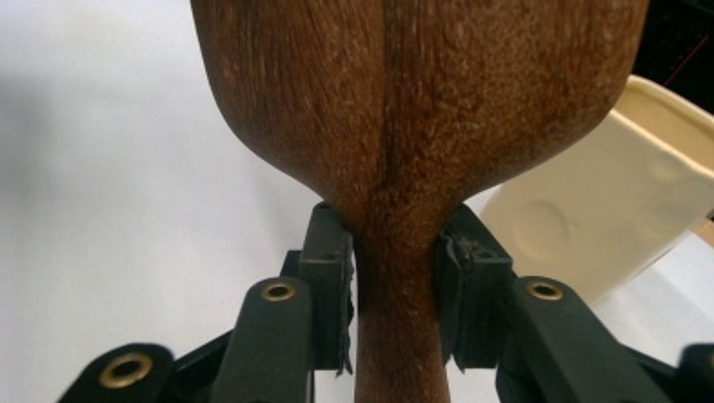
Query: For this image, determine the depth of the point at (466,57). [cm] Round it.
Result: approximately 7 cm
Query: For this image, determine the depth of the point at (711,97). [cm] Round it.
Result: approximately 139 cm
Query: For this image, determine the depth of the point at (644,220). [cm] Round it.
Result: approximately 17 cm
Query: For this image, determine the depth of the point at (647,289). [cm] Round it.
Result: approximately 27 cm
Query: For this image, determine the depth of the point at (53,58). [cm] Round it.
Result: approximately 27 cm
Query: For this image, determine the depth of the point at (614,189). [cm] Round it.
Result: approximately 18 cm
